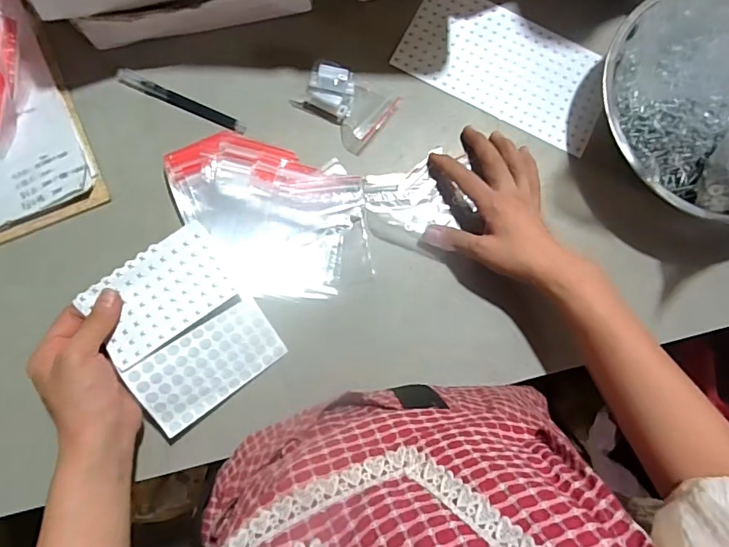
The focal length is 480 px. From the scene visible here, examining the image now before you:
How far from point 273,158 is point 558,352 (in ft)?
1.09

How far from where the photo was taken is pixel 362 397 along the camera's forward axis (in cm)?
37.2

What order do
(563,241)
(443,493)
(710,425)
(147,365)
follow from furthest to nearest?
(563,241)
(147,365)
(710,425)
(443,493)

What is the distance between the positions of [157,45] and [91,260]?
0.755ft

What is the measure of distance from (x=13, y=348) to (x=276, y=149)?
1.041 ft

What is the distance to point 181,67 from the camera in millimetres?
498

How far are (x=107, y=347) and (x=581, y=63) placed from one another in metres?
0.56

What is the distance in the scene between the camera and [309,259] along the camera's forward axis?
0.47 meters

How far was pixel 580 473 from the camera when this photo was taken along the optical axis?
238 mm

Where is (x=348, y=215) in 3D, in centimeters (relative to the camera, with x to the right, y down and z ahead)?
(-1.6, -6.0, 48.1)

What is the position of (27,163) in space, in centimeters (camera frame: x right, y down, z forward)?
(-32.0, -10.5, 47.1)

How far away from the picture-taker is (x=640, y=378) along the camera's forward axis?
370mm

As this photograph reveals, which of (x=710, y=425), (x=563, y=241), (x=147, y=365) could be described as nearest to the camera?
(x=710, y=425)

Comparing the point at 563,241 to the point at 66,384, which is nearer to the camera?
the point at 66,384

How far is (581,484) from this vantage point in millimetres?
230

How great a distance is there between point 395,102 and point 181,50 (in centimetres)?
22.9

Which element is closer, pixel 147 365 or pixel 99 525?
pixel 99 525

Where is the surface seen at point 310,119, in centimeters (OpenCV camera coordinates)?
(-5.5, -16.1, 49.6)

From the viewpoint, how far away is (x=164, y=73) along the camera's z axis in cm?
49.4

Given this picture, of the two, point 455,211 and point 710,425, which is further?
point 455,211

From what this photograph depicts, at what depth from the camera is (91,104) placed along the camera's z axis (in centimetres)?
48.2

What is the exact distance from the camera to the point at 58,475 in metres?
0.37

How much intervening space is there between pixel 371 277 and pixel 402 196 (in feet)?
0.29
